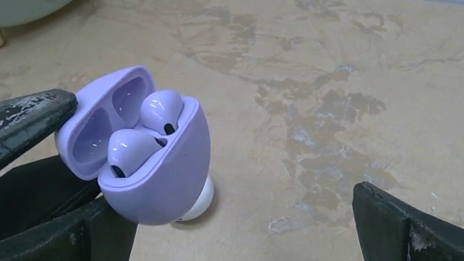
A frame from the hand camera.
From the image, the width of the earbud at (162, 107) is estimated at 0.5 inches.
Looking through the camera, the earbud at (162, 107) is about 4.8 inches away.
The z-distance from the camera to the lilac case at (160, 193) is 4.5 inches.
